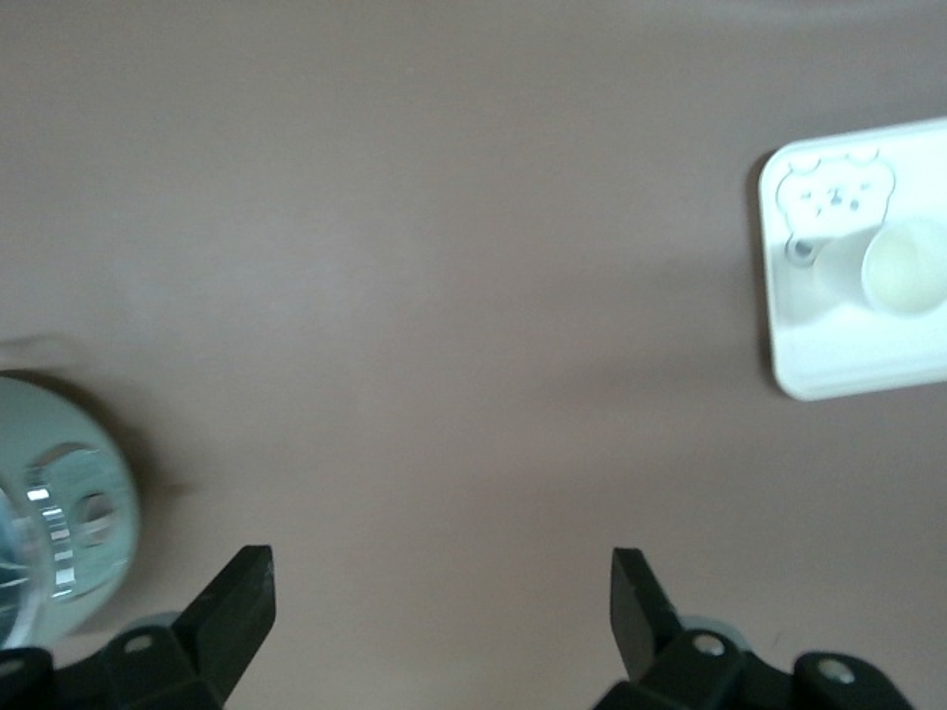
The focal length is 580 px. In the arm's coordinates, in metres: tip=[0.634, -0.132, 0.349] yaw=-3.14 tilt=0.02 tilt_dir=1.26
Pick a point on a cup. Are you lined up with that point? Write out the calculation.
Cup: pixel (890, 269)
Going straight down, the gripper lands at: (470, 386)
Offset right in the image ≈ 0.321 m
Offset up in the image ≈ 0.095 m
Image right, in the arm's axes = (cos(yaw), sin(yaw)) = (cos(-3.14), sin(-3.14)) = (-1.000, -0.002)
Image up, in the arm's axes = (-sin(yaw), cos(yaw)) = (0.002, -1.000)
Move = offset right · image right + offset up · image up = 0.321 · (-1.000, -0.002) + 0.095 · (0.002, -1.000) = (-0.321, -0.096) m
New position = tip + move = (0.634, -0.132) + (-0.321, -0.096) = (0.313, -0.228) m
Distance to move = √((-0.321)² + (-0.096)²) = 0.335 m
Lined up (within 0.02 m)? 0.335 ≥ 0.02, so no
